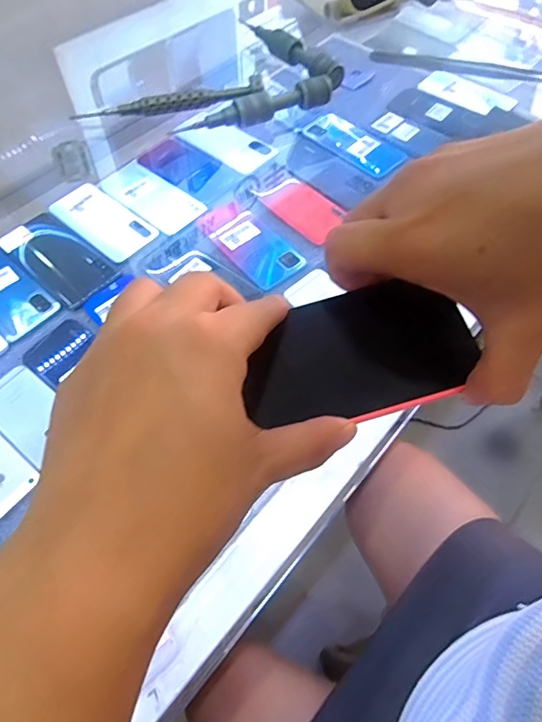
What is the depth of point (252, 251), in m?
0.612
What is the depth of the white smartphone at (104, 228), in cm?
64.7
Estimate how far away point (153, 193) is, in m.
0.664
